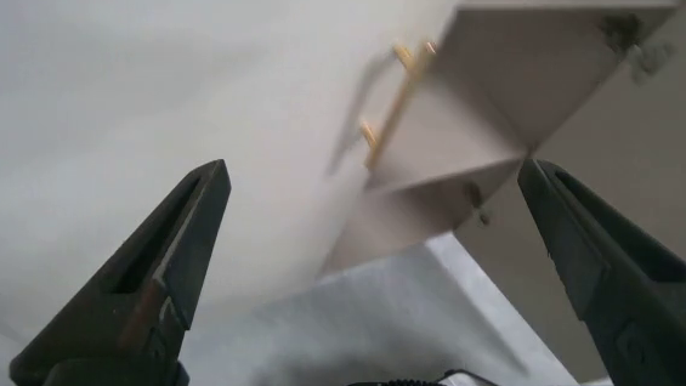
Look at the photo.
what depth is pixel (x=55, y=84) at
Around 178mm
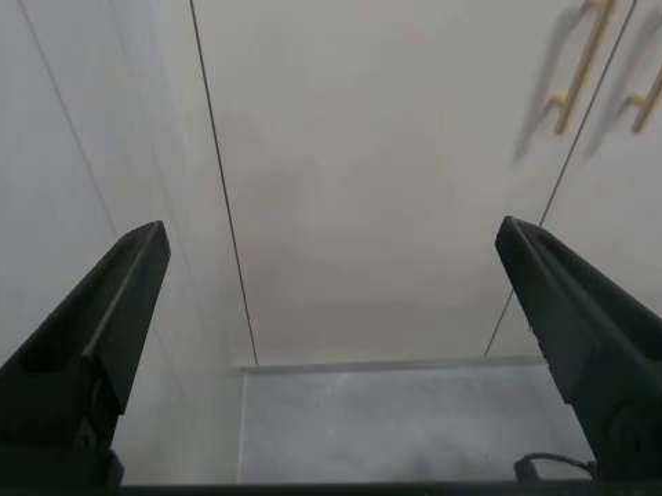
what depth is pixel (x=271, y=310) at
Around 666mm
